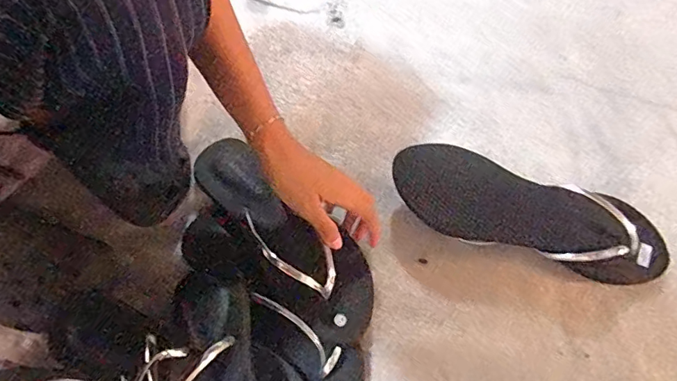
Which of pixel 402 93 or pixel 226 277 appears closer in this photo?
pixel 226 277

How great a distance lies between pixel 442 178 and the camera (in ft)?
1.701

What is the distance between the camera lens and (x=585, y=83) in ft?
2.004

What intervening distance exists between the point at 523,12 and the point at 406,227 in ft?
1.088

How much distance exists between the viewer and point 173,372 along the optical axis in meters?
0.447

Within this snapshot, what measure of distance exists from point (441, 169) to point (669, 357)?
1.006ft

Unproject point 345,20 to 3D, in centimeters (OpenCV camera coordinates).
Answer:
(0.8, -21.7, 63.0)

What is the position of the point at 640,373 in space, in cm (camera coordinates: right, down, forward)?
(31.1, 18.9, 50.8)

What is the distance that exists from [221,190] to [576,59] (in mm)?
464

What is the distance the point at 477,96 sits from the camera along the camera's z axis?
23.78 inches

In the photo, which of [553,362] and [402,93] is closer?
[553,362]

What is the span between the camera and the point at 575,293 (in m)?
0.531

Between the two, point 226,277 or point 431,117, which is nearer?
point 226,277

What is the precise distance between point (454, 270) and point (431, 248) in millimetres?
34

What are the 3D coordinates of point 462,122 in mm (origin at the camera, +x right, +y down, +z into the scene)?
(149, -82, 594)

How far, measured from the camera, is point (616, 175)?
58.1 centimetres

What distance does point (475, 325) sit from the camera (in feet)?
1.698

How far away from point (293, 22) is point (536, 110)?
1.048ft

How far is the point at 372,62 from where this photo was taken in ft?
1.999

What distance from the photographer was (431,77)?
60.9 centimetres

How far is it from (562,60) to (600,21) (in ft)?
0.260
